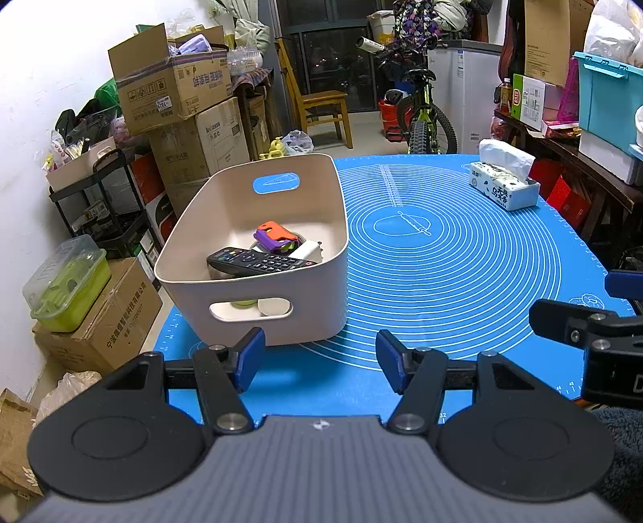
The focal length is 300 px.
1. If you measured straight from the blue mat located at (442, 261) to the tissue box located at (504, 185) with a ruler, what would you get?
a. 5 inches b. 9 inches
b
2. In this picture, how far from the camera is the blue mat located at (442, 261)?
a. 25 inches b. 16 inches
b
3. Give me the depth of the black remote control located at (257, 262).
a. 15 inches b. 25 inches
a
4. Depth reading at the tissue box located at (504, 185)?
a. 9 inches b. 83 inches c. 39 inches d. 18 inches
d
